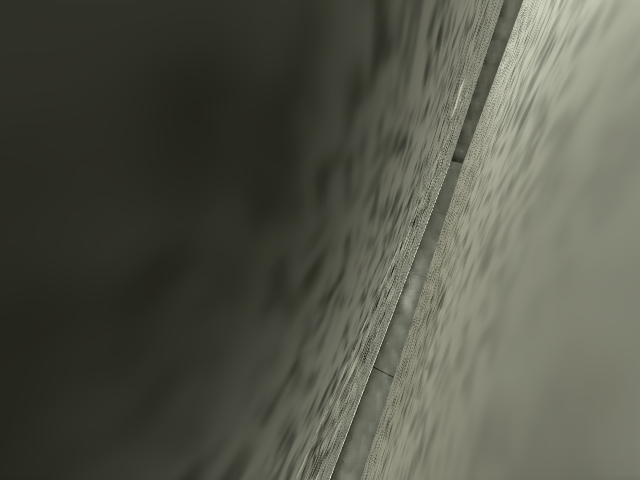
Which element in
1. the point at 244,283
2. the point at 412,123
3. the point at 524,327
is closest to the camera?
the point at 244,283

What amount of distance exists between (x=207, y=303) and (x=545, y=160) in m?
0.203

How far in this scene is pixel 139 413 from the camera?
0.069 metres

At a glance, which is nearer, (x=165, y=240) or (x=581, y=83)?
(x=165, y=240)

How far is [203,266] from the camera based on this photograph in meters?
0.073

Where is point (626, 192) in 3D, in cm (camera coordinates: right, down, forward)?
(9.2, -1.4, 7.9)

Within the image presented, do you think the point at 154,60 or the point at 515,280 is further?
the point at 515,280

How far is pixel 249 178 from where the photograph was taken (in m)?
0.079

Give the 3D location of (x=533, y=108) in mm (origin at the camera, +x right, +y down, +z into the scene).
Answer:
(200, -123, 247)

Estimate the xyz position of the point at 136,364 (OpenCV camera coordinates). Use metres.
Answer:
(-0.044, 0.030, 0.064)

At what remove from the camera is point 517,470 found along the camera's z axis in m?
0.084

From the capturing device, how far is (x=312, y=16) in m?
0.081

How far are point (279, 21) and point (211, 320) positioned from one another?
88 mm

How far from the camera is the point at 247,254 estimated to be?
0.090 metres

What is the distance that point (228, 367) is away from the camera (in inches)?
3.99

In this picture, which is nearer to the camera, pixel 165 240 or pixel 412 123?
pixel 165 240

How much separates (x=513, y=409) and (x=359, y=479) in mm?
1195

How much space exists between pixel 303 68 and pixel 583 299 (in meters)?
0.114

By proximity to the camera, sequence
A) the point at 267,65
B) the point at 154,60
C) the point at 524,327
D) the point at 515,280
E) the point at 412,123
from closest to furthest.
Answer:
the point at 154,60 → the point at 267,65 → the point at 524,327 → the point at 515,280 → the point at 412,123

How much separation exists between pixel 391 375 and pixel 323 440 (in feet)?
2.864

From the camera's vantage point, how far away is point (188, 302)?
72 millimetres

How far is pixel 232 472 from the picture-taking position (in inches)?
5.39

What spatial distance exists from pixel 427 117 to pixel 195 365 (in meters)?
0.380
